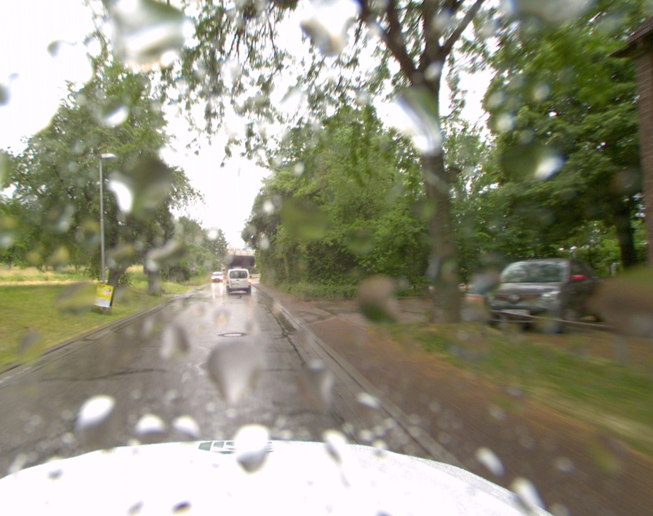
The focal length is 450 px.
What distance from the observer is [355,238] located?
22.3 metres

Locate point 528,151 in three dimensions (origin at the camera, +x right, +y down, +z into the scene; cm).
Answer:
(900, -487, 2377)

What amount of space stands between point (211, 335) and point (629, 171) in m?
20.4

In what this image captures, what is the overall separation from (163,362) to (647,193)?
54.7ft

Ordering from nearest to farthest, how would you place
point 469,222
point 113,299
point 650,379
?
point 650,379 < point 113,299 < point 469,222

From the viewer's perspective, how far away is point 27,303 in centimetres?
1365

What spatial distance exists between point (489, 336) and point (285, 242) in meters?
18.0

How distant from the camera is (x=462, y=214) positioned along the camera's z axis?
22471 mm

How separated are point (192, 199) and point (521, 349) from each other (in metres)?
22.8

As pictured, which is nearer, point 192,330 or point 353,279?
point 192,330

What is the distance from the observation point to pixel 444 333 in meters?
9.22

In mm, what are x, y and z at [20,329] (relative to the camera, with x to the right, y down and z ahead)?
(-7639, 1760, 9839)

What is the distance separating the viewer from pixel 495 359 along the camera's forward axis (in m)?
7.11

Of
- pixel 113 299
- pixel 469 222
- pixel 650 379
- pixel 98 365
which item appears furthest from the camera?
pixel 469 222

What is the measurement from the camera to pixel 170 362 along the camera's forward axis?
7.13m

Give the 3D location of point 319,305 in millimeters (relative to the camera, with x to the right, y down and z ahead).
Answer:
(-478, 1986, 19297)

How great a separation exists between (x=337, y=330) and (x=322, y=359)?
11.2 feet

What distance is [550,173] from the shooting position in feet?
77.1

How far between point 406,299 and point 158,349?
13596mm

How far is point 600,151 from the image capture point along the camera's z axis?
22.3m

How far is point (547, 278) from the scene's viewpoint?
417 inches

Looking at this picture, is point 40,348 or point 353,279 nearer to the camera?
point 40,348
